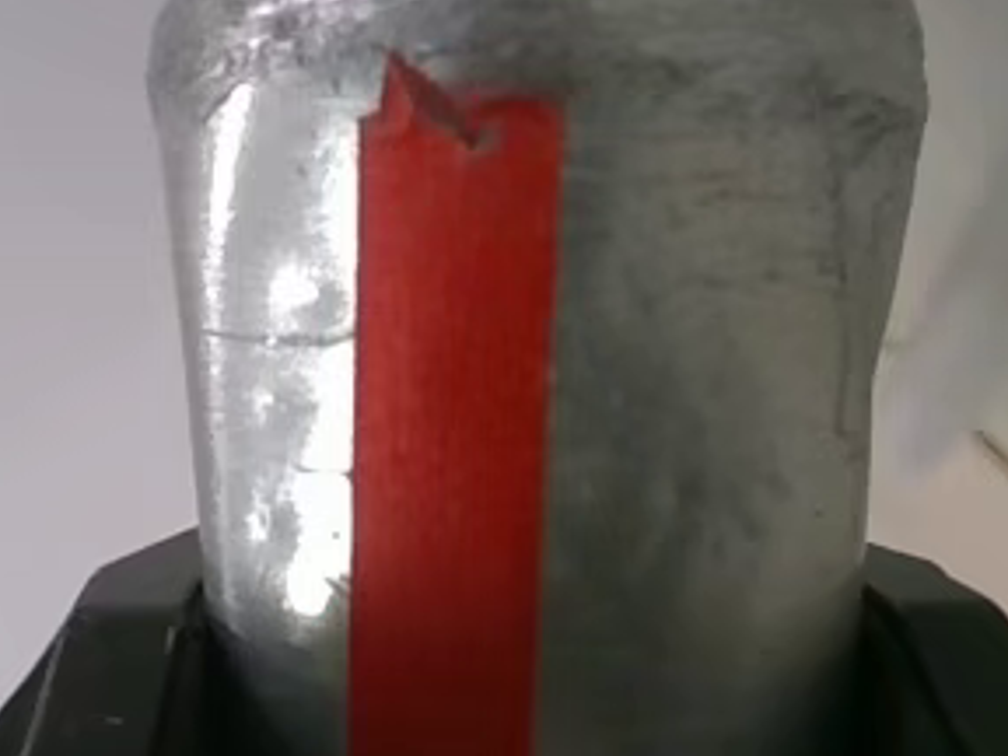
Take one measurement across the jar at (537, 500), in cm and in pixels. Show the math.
True size ≈ 3.5 cm
Edges: (202, 511), (867, 491)
Size in the image = √((867 − 202)² + (511 − 491)²) = 665 px
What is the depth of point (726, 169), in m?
0.063
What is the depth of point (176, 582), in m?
0.081
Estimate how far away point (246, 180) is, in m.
0.068
